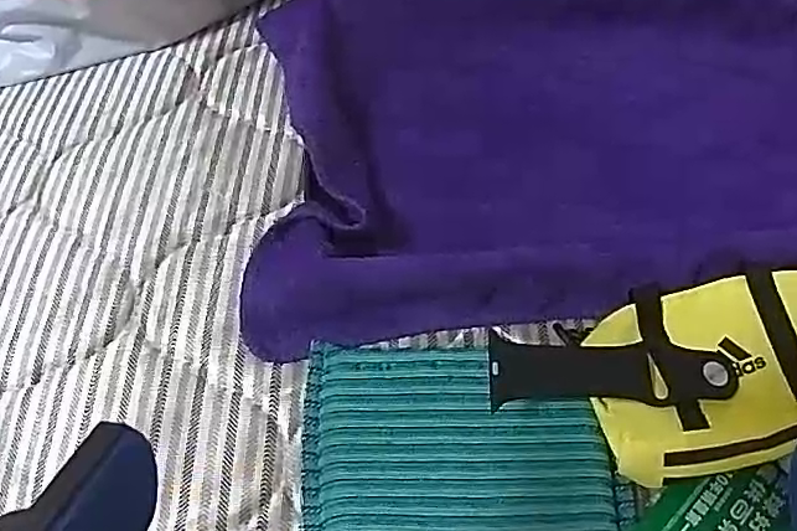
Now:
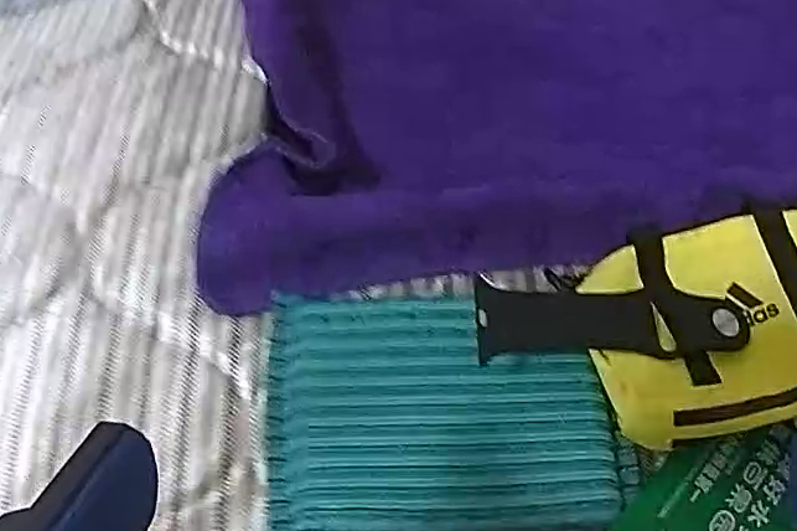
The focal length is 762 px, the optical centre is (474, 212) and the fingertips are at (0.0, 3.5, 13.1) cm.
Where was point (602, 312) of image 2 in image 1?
[604, 363]
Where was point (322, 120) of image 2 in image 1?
[357, 186]
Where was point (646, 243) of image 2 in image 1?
[646, 301]
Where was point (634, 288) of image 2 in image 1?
[633, 342]
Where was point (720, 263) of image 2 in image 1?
[714, 319]
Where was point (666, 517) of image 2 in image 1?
out of view
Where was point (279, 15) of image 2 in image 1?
[317, 84]
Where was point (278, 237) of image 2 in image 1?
[316, 293]
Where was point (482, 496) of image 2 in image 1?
[494, 525]
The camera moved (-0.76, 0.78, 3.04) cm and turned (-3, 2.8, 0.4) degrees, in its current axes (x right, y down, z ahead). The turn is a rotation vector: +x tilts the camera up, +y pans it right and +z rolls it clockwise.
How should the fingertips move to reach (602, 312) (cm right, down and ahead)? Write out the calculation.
Same point in image 1: (604, 363)
Lens distortion: small
Without the rotation = (604, 363) rotated by (3, -2.8, -0.4) degrees = (566, 320)
Disparity in x = 566 - 602 = -36 px
Pixels from centre = 566 - 474 = 92 px
Depth = (focal length · move right - pixels from centre · move ahead) / disparity = (762 · (-0.76) - 92 · 3.04) / (-36) = (-579.12 - 279.68) / (-36) = -858.8 / (-36) = 23.9 cm
Right of the camera = (x - centre x) · depth / focal length = (602 - 474) · 23.9 / 762 = 4.0 cm
Down from the camera = (y - centre y) · depth / focal length = (312 - 212) · 23.9 / 762 = 3.1 cm
From the fingertips = (right, down, depth) - fingertips = (4.0, 3.1, 23.9) - (0.0, 3.5, 13.1) = (4.0, -0.4, 10.8) cm
Between the fingers? no
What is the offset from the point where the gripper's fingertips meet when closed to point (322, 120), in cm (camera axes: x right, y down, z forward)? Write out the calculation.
Same point in image 1: (357, 186)
Lens distortion: small
Without the rotation = (357, 186) rotated by (3, -2.8, -0.4) degrees = (318, 146)
Disparity in y = 146 - 120 = 26 px
Pixels from centre = 146 - 212 = -66 px
Depth = (focal length · move down - pixels from centre · move ahead) / disparity = (762 · 0.78 - (-66) · 3.04) / 26 = (594.36 - (-200.64)) / 26 = 795 / 26 = 30.6 cm
Right of the camera = (x - centre x) · depth / focal length = (322 - 474) · 30.6 / 762 = -6.1 cm
Down from the camera = (y - centre y) · depth / focal length = (120 - 212) · 30.6 / 762 = -3.7 cm
From the fingertips = (right, down, depth) - fingertips = (-6.1, -3.7, 30.6) - (0.0, 3.5, 13.1) = (-6.1, -7.2, 17.5) cm
Between the fingers? no
